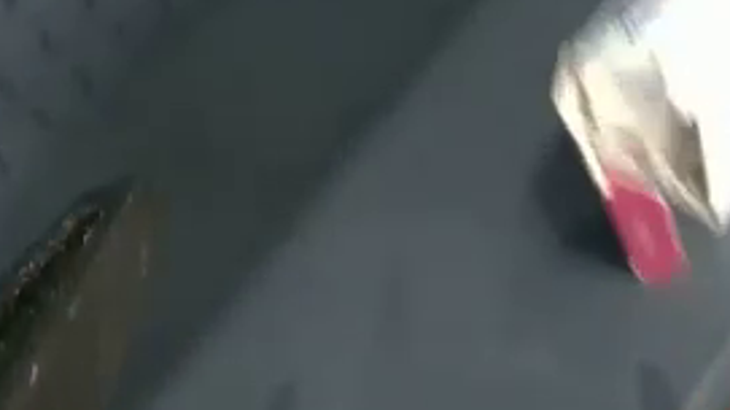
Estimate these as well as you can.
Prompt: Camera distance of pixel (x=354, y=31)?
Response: Depth: 36.5 centimeters.

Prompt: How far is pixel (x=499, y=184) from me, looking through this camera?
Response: 30.0 centimeters, roughly.

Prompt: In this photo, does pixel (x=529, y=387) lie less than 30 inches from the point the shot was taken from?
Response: Yes

